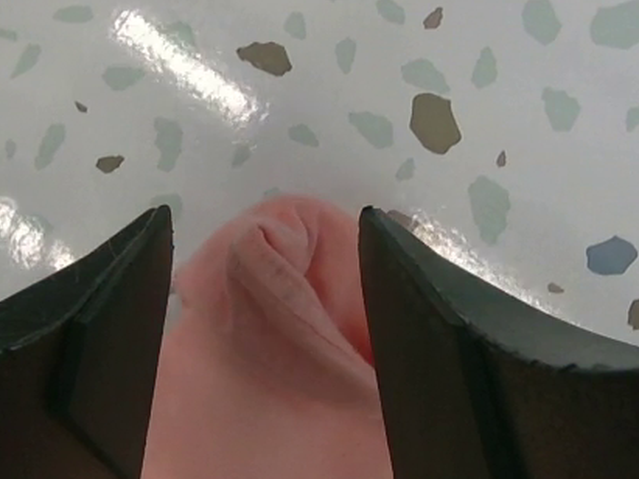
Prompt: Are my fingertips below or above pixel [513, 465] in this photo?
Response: above

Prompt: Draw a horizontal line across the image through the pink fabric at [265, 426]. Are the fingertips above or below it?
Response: above

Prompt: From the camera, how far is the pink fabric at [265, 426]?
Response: 19.3 centimeters

